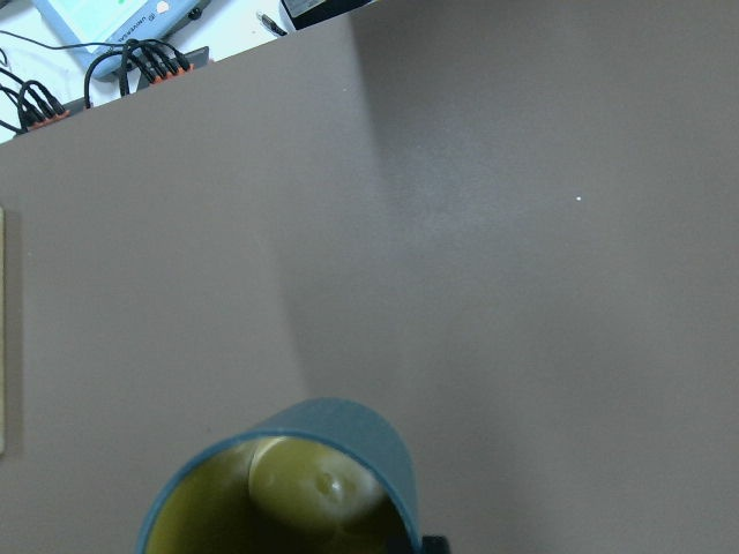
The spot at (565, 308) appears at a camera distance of 15.5 inches.
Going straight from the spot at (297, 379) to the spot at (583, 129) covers 11.9 inches.
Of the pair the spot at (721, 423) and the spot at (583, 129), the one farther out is the spot at (583, 129).
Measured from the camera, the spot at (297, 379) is 16.7 inches away.
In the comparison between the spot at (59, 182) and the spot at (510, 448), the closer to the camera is the spot at (510, 448).
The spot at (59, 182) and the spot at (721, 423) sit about 23.7 inches from each other.
